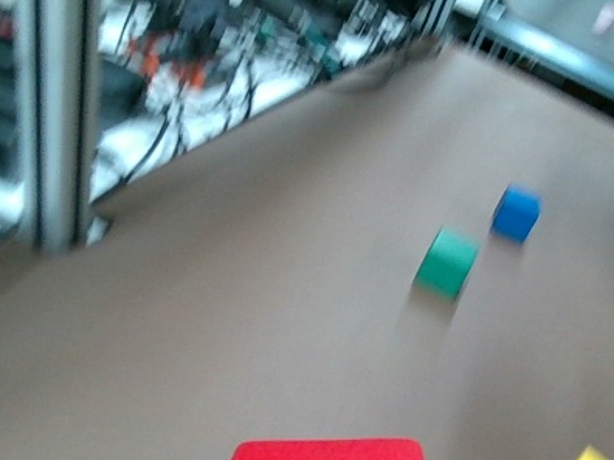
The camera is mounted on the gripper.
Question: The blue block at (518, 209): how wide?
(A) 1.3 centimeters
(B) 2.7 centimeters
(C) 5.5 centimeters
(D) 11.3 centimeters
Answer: (C) 5.5 centimeters

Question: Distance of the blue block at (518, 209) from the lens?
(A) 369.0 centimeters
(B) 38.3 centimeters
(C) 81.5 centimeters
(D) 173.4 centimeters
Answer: (C) 81.5 centimeters

